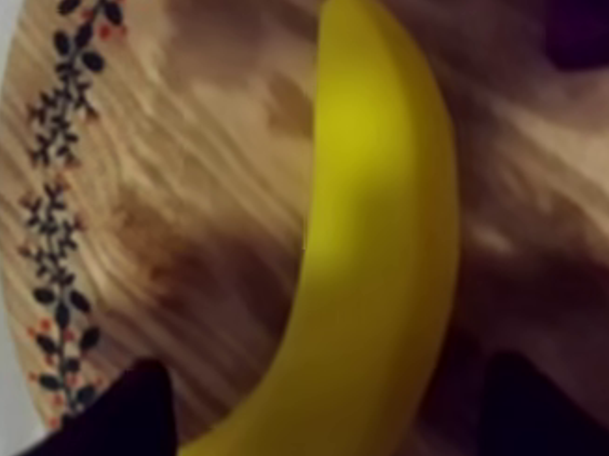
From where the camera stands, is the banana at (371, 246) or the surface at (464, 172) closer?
The banana at (371, 246)
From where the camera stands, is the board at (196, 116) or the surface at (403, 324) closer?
The surface at (403, 324)
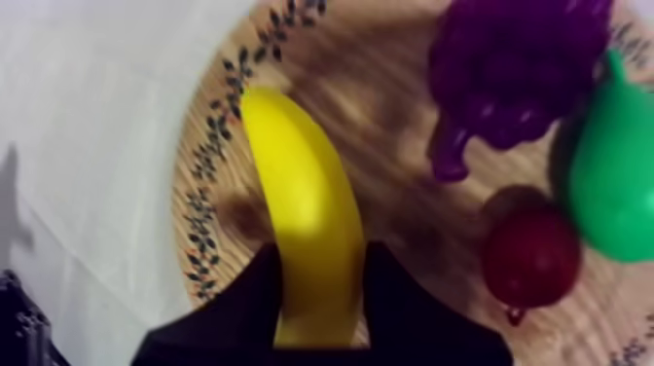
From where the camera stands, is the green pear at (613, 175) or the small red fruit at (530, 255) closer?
The green pear
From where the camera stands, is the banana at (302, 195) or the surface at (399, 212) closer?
The banana at (302, 195)
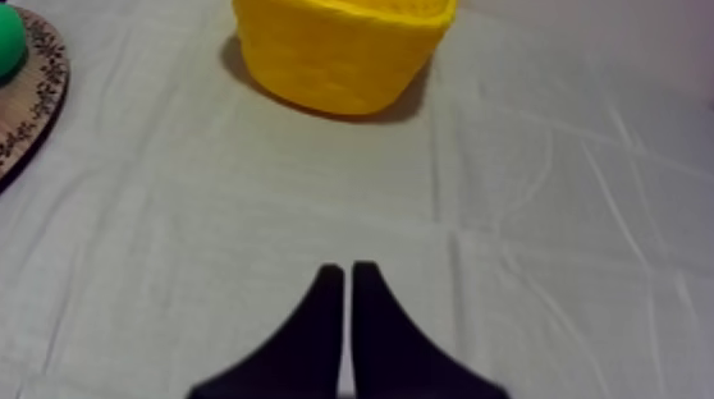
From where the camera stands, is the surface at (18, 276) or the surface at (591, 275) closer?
The surface at (18, 276)
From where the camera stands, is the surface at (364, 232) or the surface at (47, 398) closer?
The surface at (47, 398)
